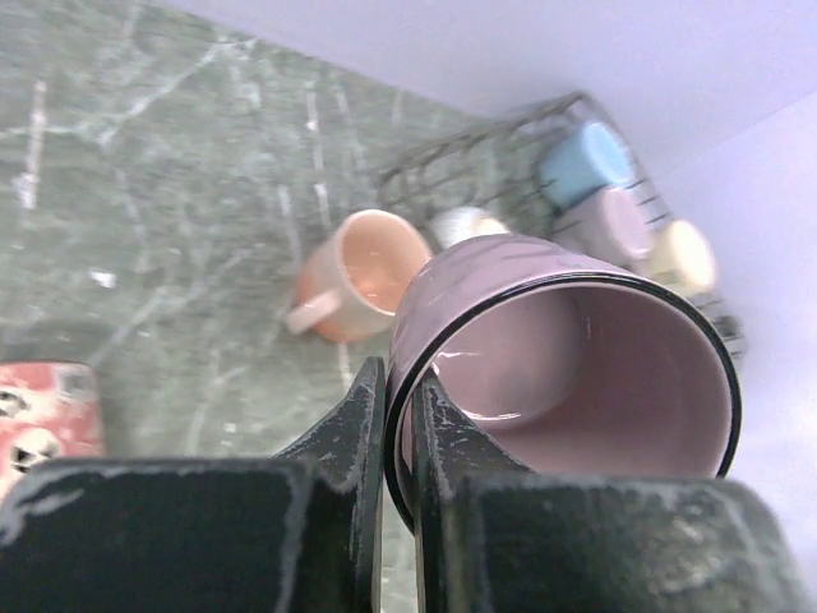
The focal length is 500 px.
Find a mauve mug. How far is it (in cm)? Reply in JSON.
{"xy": [591, 370], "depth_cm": 18.9}
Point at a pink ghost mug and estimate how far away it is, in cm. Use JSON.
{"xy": [49, 401], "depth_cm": 23.6}
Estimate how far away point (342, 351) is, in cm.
43.4
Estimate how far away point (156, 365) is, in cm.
34.4
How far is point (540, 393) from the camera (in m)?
0.201
